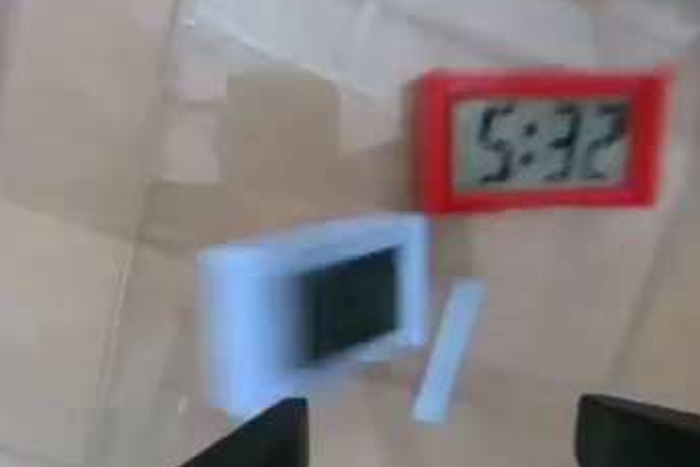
**Teleop here, how wide is the red clock so I can set the jaws?**
3.3 centimetres

**i need the depth for the red clock**
16.9 centimetres

**Please estimate the real-world length of the red clock, taking its longest visible dimension.**
6.3 centimetres

